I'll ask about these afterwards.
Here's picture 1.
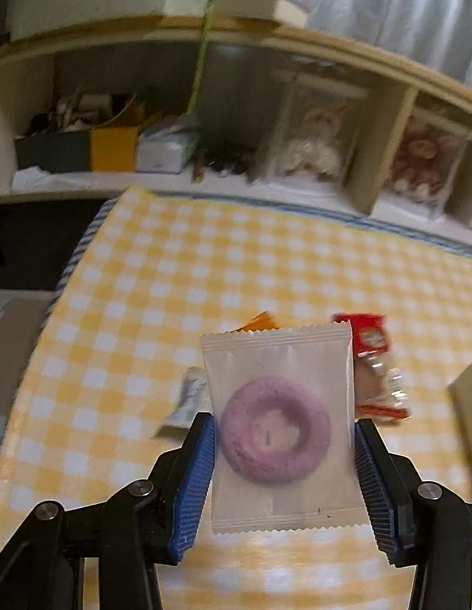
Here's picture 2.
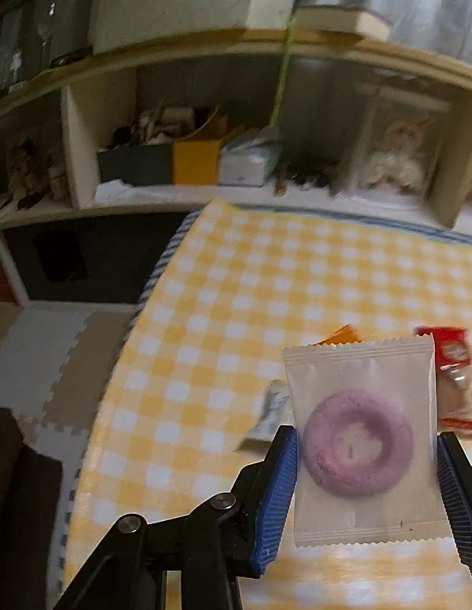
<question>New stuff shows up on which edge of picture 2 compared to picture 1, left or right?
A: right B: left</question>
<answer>B</answer>
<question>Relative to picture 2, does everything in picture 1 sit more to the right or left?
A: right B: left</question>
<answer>B</answer>
